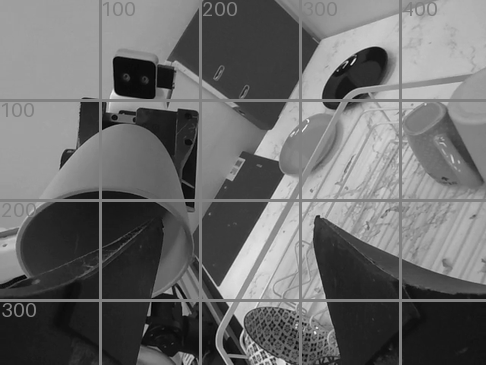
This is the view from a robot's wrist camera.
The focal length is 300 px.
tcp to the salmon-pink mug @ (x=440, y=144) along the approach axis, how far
About 144 mm.
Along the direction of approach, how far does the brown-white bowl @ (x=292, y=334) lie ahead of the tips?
About 21 mm.
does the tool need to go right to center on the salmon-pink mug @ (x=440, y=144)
Yes.
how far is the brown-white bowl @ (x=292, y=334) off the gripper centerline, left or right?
71 mm right.
